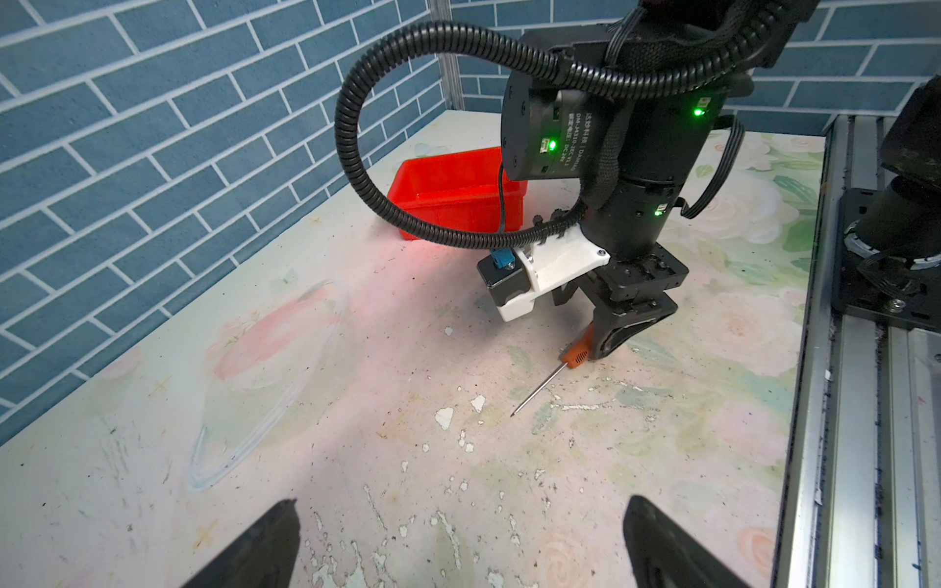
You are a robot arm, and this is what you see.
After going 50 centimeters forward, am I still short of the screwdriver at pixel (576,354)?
no
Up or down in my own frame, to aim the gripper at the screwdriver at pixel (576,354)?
Move down.
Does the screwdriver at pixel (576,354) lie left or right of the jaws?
I'd say right.
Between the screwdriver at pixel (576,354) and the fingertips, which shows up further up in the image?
In the image, the screwdriver at pixel (576,354) appears further up.
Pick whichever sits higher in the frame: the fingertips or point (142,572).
In the frame, the fingertips appear higher than point (142,572).
